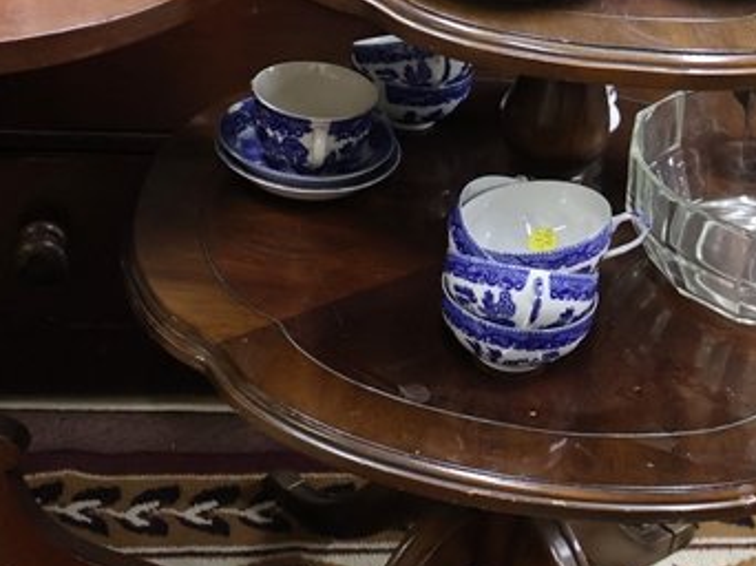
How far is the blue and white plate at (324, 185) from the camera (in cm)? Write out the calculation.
Edge pixels: (215, 136), (398, 164)
Physical size ≈ 15.5 cm
Size in pixels = √((398 − 215)² + (164 − 136)²) = 185 px
Focal length ≈ 1460 px
Distance from the camera = focal length × physical size ÷ size in pixels = 1460 × 15.5 ÷ 185 = 122.3 cm
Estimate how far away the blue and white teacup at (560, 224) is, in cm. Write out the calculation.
Edge pixels: (452, 213), (648, 234)
Physical size ≈ 15.3 cm
Size in pixels = √((648 − 452)² + (234 − 213)²) = 197 px
Distance from the camera = focal length × physical size ÷ size in pixels = 1460 × 15.3 ÷ 197 = 113.4 cm
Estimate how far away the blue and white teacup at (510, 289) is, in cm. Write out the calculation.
Edge pixels: (441, 282), (595, 304)
Physical size ≈ 10.7 cm
Size in pixels = √((595 − 441)² + (304 − 282)²) = 156 px
Distance from the camera = focal length × physical size ÷ size in pixels = 1460 × 10.7 ÷ 156 = 100.1 cm
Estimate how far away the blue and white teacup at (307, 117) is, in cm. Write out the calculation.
Edge pixels: (253, 113), (376, 113)
Physical size ≈ 10.3 cm
Size in pixels = 376 − 253 = 123 px
Distance from the camera = focal length × physical size ÷ size in pixels = 1460 × 10.3 ÷ 123 = 122.3 cm
